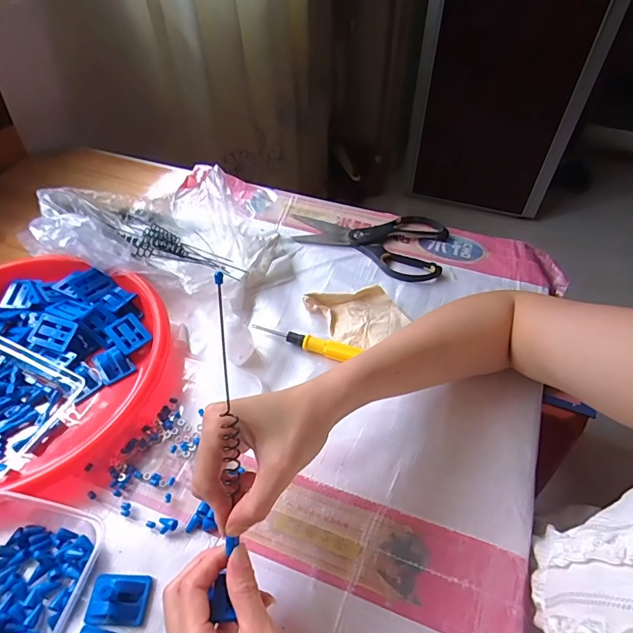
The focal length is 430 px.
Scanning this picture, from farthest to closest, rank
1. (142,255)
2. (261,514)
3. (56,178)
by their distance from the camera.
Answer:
(56,178) → (142,255) → (261,514)

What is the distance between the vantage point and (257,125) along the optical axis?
1.427 m

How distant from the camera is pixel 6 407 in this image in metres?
0.434

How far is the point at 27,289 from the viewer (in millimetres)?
524

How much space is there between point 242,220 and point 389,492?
39.1cm

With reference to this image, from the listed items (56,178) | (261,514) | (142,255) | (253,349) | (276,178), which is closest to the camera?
(261,514)

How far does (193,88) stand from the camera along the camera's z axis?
1.080m

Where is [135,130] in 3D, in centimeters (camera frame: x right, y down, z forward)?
(-44.4, -45.5, 108.8)

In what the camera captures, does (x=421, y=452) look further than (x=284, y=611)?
Yes

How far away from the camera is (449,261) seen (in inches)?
22.96

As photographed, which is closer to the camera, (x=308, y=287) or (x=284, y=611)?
(x=284, y=611)

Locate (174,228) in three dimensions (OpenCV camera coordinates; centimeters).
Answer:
(-19.1, -11.8, 59.2)

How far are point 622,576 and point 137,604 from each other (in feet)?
1.103

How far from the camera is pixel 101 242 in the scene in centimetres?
48.7

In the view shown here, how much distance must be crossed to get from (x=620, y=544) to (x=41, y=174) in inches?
34.96

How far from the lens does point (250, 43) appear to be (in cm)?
124.1

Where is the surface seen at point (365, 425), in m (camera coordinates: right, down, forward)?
(0.048, 0.107, 0.421)

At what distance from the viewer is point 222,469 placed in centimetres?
28.8

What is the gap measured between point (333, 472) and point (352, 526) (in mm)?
50

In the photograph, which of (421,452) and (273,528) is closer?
(273,528)

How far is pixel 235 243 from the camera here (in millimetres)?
540

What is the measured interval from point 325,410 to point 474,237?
41.1cm

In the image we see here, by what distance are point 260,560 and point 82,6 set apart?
1019mm
